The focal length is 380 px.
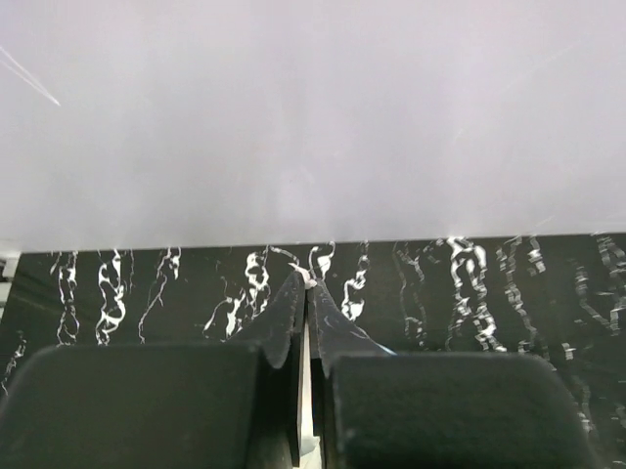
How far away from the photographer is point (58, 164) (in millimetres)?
279

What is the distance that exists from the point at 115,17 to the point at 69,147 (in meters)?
0.121

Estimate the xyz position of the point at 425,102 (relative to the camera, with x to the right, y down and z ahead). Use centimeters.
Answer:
(6.9, -8.5, 23.7)

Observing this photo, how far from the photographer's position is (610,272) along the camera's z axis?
16.72 inches

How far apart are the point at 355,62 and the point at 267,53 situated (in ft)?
0.156

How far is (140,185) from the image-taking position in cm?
31.1

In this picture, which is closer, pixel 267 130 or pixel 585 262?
pixel 267 130

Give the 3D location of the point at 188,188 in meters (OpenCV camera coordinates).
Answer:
(-0.105, -0.042, 0.317)

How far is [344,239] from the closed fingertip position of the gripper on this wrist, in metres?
0.289

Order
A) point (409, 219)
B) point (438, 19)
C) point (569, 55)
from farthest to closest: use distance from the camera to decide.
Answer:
point (409, 219) > point (569, 55) > point (438, 19)

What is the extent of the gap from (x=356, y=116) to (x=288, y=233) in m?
0.189

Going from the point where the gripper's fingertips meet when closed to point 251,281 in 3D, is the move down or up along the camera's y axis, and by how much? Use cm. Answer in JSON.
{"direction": "down", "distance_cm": 2.9}

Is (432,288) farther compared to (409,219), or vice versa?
(432,288)

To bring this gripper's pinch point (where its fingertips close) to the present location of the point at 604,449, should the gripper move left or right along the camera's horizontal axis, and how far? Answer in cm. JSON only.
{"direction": "right", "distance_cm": 2.4}

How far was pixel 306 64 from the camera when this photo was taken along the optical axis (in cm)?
20.6

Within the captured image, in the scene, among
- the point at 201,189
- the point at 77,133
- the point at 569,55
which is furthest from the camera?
the point at 201,189

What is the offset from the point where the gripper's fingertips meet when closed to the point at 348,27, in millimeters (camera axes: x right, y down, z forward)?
(19, -123, 38)

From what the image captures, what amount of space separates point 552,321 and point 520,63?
30.0 cm

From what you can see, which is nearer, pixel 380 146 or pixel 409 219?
pixel 380 146

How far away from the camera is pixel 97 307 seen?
409 mm

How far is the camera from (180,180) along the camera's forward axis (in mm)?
305

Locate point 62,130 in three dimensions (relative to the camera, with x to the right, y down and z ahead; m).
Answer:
(-0.164, -0.070, 0.245)

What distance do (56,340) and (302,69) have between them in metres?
0.379

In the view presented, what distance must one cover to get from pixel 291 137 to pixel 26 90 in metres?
0.156

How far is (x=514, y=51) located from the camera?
204 mm

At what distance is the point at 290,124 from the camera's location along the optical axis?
250 millimetres

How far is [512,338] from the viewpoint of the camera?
1.295 ft
